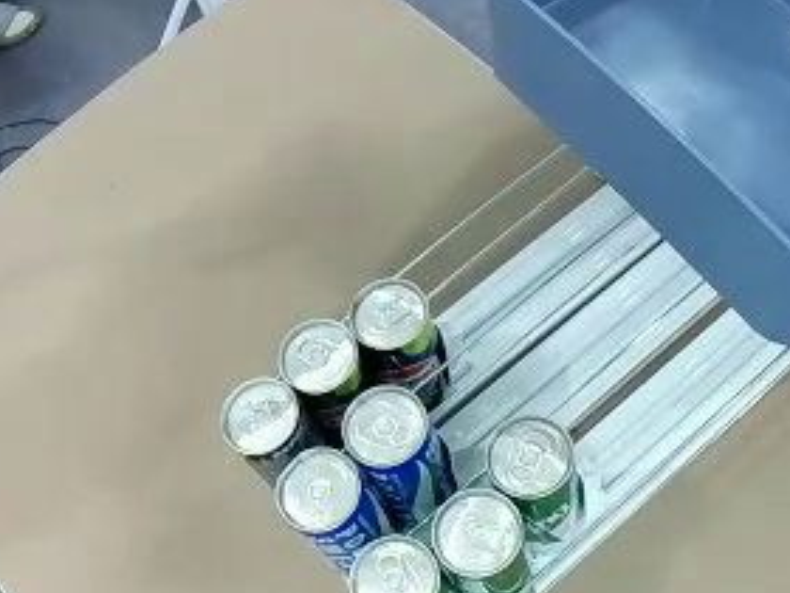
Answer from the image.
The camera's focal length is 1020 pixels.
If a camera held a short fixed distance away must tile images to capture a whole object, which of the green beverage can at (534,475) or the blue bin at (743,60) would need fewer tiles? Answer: the green beverage can
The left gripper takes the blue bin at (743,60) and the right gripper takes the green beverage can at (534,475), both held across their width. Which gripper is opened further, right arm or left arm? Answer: left arm
